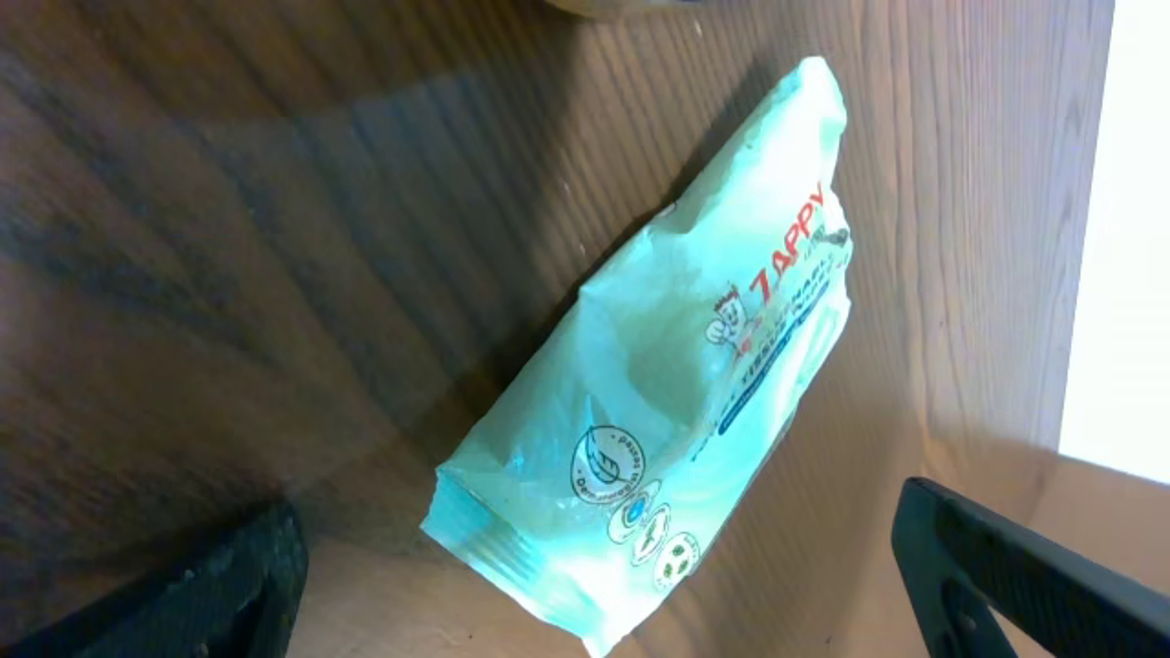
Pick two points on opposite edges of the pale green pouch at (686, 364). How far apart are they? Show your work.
True size ≈ 11.3 cm
Edges: (508, 592), (828, 186)
Size in the image = √((828 - 508)² + (592 - 186)²) = 517 px
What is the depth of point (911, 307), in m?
0.269
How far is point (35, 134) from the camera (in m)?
0.068
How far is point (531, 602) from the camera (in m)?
0.114
